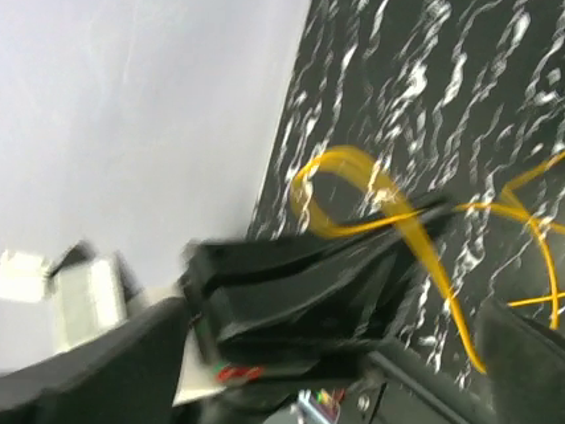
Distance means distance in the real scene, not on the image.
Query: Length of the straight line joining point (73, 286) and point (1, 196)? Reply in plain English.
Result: 57.3 cm
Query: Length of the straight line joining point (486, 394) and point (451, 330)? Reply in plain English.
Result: 7.3 cm
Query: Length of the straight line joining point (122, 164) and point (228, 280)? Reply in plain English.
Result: 57.4 cm
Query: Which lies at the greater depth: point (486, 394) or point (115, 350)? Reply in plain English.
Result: Farther: point (486, 394)
